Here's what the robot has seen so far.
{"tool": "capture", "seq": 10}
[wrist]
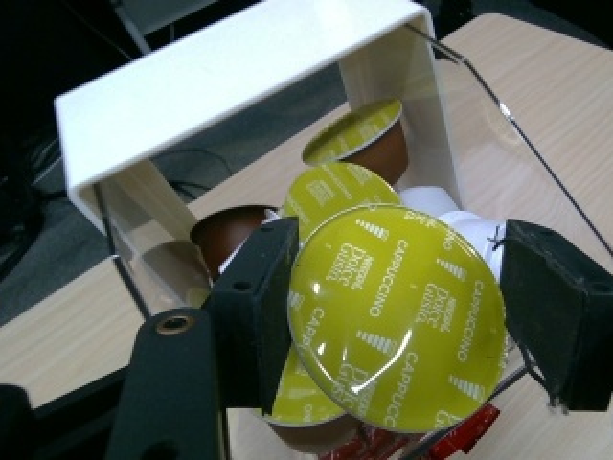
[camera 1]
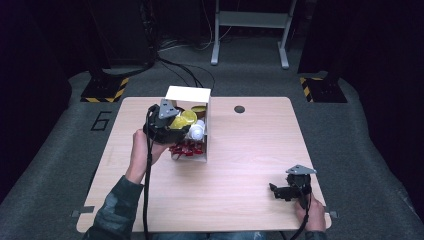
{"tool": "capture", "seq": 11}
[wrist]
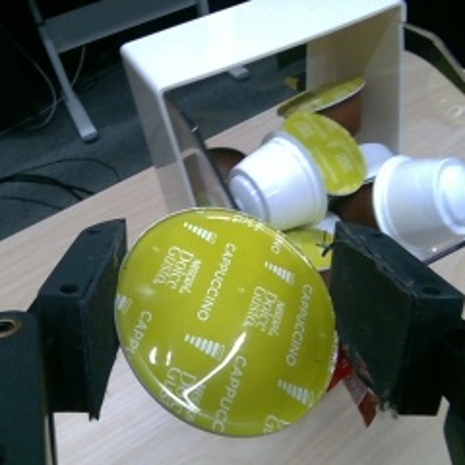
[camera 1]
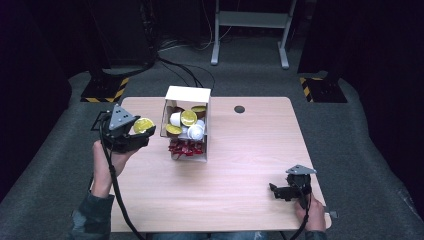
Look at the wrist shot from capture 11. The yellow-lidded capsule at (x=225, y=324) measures 1.9 inches across.
